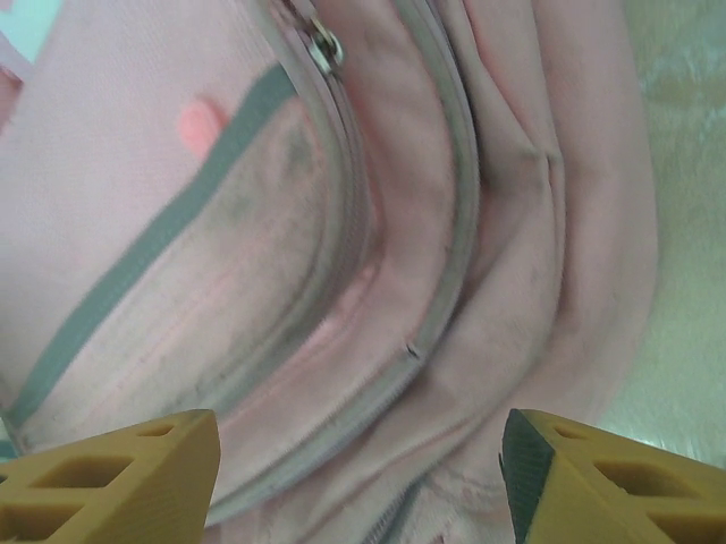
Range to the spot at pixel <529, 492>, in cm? 8.1
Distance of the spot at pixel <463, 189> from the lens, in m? 0.140
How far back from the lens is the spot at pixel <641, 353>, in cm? 13.7
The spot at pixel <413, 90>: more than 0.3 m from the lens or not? No
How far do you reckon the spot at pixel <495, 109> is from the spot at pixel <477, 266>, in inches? 2.0
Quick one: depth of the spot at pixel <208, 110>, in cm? 15.5
